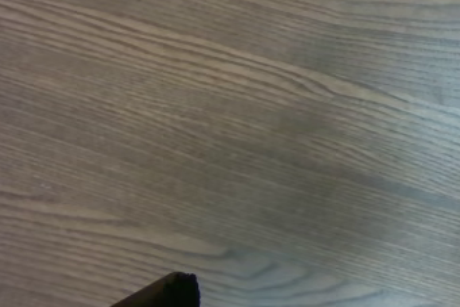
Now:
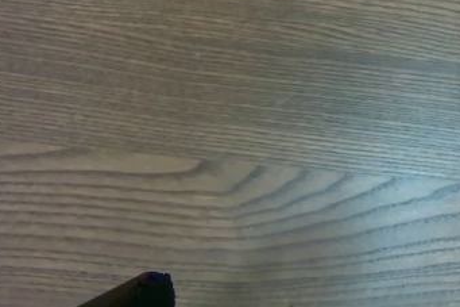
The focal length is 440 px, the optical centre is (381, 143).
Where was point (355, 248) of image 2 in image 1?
out of view
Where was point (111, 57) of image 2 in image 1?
[160, 146]
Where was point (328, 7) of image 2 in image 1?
[354, 128]
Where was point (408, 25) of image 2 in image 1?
[424, 156]
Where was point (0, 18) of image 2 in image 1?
[69, 94]
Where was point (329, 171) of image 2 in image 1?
[331, 275]
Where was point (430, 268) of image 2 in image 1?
out of view
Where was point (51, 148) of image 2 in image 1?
[111, 217]
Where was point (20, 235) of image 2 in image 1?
[88, 282]
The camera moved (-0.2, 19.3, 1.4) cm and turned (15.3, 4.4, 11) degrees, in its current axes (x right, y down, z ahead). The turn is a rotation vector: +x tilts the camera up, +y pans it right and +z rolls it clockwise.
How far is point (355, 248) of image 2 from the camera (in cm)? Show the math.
In image 1: out of view, so can't triangulate
Depth ≈ 29.8 cm
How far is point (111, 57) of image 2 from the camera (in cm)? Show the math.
In image 1: (160, 146)
Lens distortion: small
Without the rotation = (160, 146) rotated by (-15.3, -4.4, -11) degrees = (120, 320)
Disparity in y = 320 - 57 = 263 px
Pixels from centre = 320 - 143 = 177 px
Depth = (focal length * move down - pixels from centre * move ahead) / disparity = (440 * 19.3 - 177 * 1.4) / 263 = (8492 - 247.8) / 263 = 8244.2 / 263 = 31.3 cm
